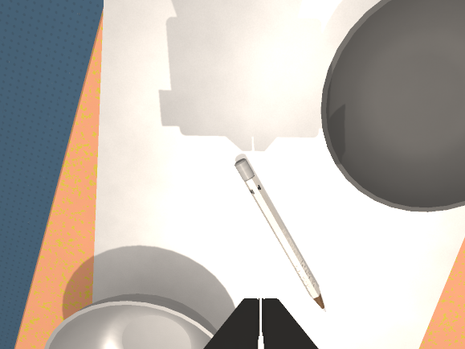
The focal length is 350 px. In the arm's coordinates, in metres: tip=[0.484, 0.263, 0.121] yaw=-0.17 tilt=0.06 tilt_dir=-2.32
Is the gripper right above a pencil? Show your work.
Pencil: pixel (279, 230)
Spot straight below the gripper: (265, 214)
Offset right in the picture ≈ 0.010 m
Offset up in the picture ≈ -0.012 m
Picture right, in the arm's axes = (cos(yaw), sin(yaw)) = (cos(-0.17), sin(-0.17)) = (0.986, -0.169)
Picture up, in the arm's axes = (-sin(yaw), cos(yaw)) = (0.169, 0.986)
Move = offset right · picture right + offset up · picture up = 0.010 · (0.986, -0.169) + (-0.012) · (0.169, 0.986) = (0.008, -0.014) m
New position = tip + move = (0.484, 0.263) + (0.008, -0.014) = (0.492, 0.249) m
Distance to move = √(0.008² + (-0.014)²) = 0.016 m
Lined up (within 0.02 m)? 0.016 < 0.02, so yes
